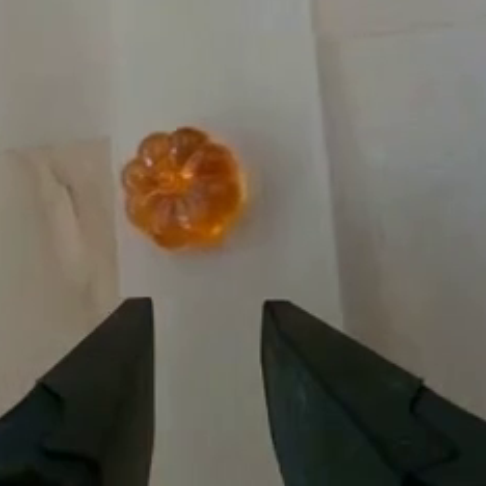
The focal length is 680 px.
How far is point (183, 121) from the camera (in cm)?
13.7
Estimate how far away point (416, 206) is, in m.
0.122
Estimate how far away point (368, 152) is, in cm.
12.6
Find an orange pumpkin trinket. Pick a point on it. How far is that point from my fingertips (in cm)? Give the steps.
Where the fingertips would meet: at (211, 329), depth ≈ 11.0 cm
Orange pumpkin trinket: at (185, 187), depth ≈ 12.8 cm
Forward = object depth - fingertip depth = 12.8 - 11.0 = 1.8 cm
Right of the fingertips ≈ -0.3 cm
Down from the fingertips ≈ -2.4 cm
Straight-line distance = √(forward² + right² + down²) = √(1.8² + (-0.3)² + (-2.4)²) = 3.0 cm
